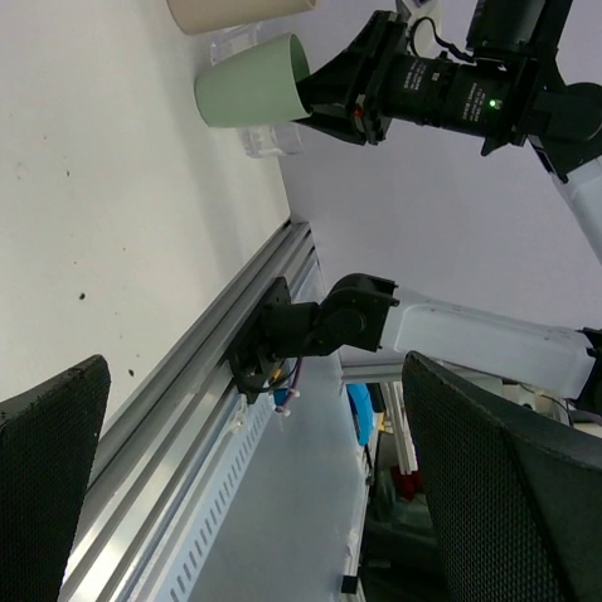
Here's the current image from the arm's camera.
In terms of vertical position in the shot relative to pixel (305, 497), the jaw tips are further up.
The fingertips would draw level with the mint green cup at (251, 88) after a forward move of 0.366 m.
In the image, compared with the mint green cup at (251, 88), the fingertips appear lower.
